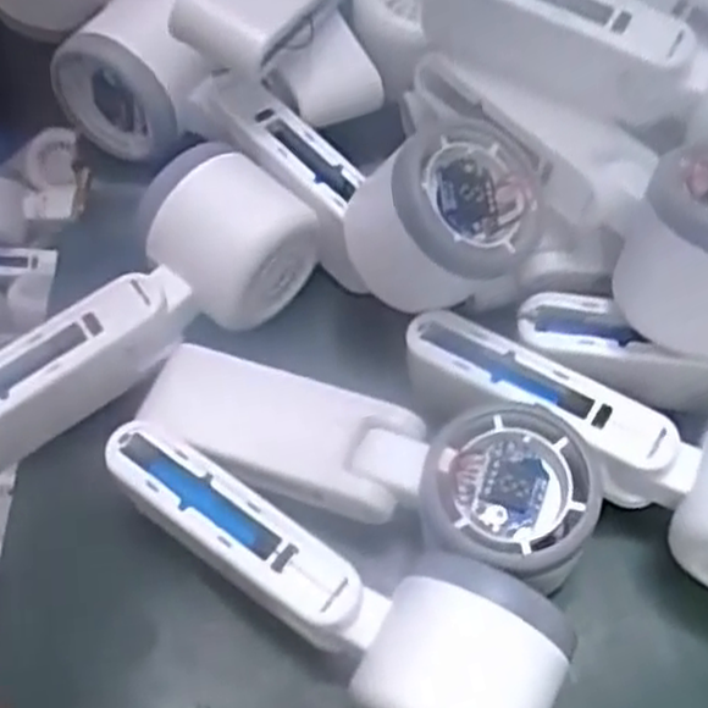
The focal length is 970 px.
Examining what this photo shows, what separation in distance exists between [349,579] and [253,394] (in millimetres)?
82

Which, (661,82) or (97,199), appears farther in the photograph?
(97,199)

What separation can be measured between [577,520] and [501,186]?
0.119 meters

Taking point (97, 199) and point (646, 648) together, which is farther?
point (97, 199)

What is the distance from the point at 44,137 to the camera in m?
0.724

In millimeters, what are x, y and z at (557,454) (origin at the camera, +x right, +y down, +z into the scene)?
(67, 33, 318)

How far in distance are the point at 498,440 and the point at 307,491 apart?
2.73 inches

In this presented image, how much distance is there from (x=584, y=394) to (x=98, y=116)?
0.775ft

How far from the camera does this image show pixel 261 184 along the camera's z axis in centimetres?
37.1

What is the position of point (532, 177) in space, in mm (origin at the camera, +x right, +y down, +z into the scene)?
(64, -63, 345)

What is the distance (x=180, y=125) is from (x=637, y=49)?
18.4cm

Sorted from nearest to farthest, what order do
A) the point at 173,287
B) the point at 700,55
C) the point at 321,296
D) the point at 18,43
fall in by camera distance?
1. the point at 700,55
2. the point at 173,287
3. the point at 321,296
4. the point at 18,43

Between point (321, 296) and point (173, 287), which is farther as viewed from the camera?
point (321, 296)

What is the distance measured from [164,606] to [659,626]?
17.4 centimetres

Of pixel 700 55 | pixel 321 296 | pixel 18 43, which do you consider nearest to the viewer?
pixel 700 55

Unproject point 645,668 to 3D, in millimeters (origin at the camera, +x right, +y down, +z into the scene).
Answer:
(101, 109, 336)

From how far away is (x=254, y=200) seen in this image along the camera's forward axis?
0.369 m

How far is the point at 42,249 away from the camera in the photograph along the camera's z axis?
709 mm

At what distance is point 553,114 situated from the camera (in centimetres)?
35.7

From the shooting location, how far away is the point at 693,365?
34.3cm

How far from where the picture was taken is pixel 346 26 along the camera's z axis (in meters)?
0.392

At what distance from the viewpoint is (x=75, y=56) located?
39.2cm

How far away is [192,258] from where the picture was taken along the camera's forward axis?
36.9 cm
